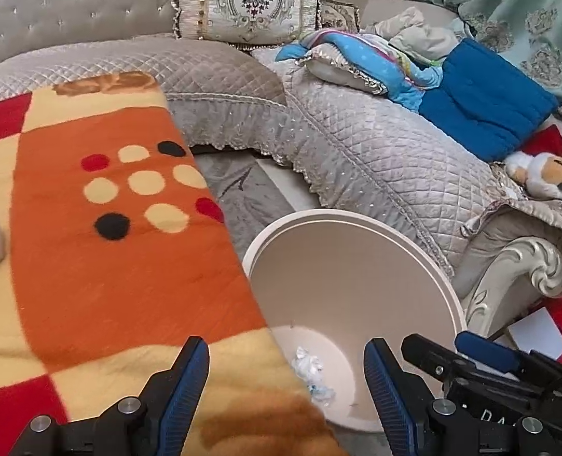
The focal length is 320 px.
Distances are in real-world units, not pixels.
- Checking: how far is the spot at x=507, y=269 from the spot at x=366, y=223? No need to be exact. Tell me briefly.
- About 36 cm, straight-line.
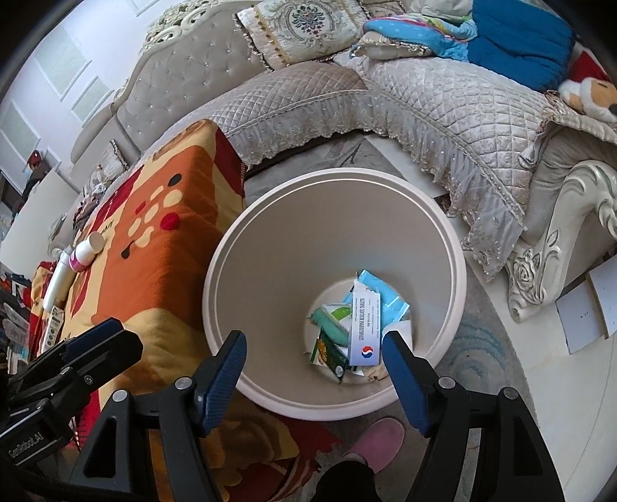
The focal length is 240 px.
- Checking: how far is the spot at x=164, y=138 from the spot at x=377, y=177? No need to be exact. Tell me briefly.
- About 140 cm, straight-line.
